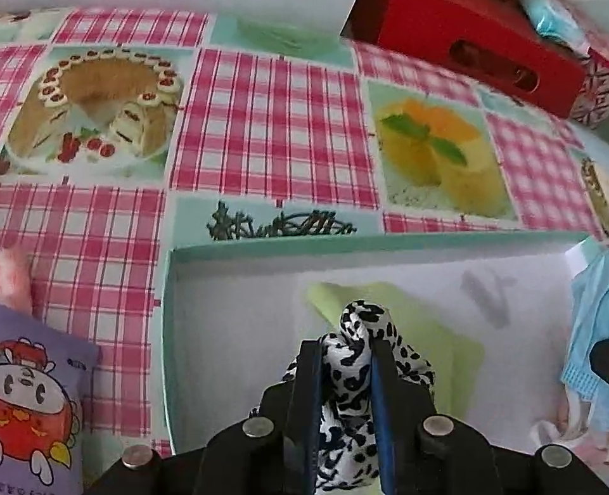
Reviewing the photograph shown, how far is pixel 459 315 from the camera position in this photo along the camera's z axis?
0.21 metres

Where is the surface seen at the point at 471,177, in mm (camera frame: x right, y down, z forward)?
(122, -52, 265)

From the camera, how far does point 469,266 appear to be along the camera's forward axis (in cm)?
22.1

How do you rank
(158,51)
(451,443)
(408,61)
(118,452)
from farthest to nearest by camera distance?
(408,61)
(158,51)
(118,452)
(451,443)

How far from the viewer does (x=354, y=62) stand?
0.28 m

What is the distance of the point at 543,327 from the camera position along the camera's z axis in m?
0.22

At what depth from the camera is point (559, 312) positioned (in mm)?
228

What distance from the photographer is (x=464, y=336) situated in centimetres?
19.0

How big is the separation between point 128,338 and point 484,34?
461 mm

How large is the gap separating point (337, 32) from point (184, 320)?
0.31m

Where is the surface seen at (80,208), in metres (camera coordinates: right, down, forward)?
(-0.118, -0.021, 0.179)

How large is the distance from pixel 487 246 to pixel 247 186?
0.14 metres

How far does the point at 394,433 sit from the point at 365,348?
41 mm

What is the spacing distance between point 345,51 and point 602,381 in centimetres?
29.3

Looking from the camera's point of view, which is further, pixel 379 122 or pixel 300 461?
pixel 379 122

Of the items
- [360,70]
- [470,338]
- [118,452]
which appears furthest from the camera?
[360,70]

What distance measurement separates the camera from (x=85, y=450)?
13.0 centimetres

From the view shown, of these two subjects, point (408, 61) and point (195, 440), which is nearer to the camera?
point (195, 440)

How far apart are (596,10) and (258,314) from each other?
2.803ft

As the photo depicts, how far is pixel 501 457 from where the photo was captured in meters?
0.07

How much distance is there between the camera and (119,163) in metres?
0.20

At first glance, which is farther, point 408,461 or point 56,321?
point 56,321

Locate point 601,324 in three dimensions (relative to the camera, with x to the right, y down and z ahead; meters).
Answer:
(0.142, 0.037, 0.145)
